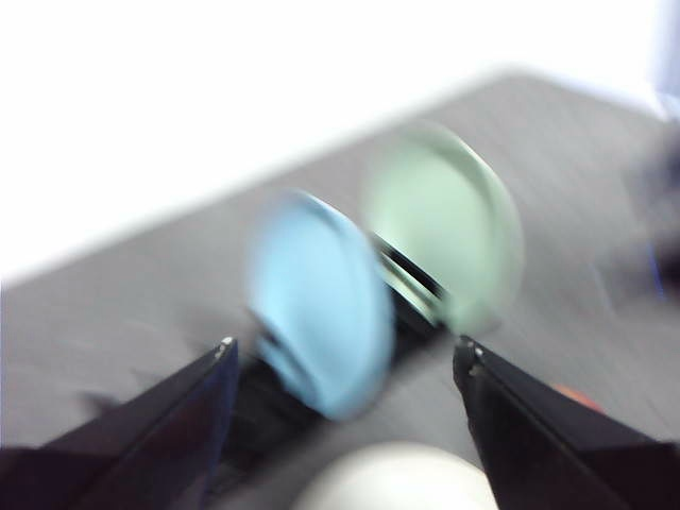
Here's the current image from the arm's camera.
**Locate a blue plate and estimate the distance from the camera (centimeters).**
(320, 303), 51cm

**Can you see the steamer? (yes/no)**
No.

